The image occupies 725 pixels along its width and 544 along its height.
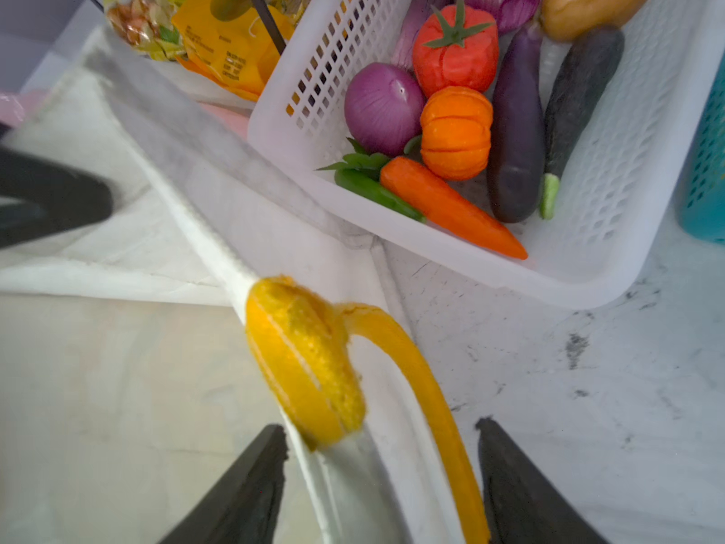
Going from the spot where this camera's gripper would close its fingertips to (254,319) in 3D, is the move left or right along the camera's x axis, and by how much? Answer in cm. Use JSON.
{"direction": "left", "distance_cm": 2.9}

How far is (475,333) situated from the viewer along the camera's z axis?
26.5 cm

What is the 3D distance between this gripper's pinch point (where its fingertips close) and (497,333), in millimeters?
201

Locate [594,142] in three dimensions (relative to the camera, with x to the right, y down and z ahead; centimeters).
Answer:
(18.8, -9.8, 23.3)

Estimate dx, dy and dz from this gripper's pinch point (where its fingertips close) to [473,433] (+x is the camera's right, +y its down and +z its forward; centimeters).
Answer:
(8.9, 7.7, 15.6)

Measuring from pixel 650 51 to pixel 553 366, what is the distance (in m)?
0.240

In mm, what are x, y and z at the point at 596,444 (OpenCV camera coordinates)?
(184, 126, 232)

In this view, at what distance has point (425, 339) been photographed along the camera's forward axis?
273 mm

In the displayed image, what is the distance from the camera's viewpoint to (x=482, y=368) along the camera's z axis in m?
0.259

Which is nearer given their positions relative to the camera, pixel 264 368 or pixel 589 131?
pixel 264 368

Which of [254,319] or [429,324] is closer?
[254,319]

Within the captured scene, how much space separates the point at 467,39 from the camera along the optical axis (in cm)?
23.7

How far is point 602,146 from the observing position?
222 millimetres

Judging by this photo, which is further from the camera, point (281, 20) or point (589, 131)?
point (281, 20)

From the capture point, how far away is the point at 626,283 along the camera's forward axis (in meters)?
0.155

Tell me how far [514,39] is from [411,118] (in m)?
0.121

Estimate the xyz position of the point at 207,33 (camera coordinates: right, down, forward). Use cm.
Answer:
(-15.1, -21.9, 30.0)

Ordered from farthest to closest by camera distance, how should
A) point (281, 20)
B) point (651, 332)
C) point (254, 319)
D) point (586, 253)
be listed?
1. point (281, 20)
2. point (651, 332)
3. point (586, 253)
4. point (254, 319)

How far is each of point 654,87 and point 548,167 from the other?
0.247 ft

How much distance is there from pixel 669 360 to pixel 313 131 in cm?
33.9

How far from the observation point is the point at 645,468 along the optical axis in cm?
22.3

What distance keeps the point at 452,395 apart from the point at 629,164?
0.666 ft

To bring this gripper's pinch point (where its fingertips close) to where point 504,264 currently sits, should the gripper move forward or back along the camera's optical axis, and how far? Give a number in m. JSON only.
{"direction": "forward", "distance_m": 0.076}

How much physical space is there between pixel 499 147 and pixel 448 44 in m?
0.091

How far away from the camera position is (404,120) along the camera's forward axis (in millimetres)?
252

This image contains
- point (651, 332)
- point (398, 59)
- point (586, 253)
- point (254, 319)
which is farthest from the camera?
point (398, 59)

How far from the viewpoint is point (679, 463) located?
0.719ft
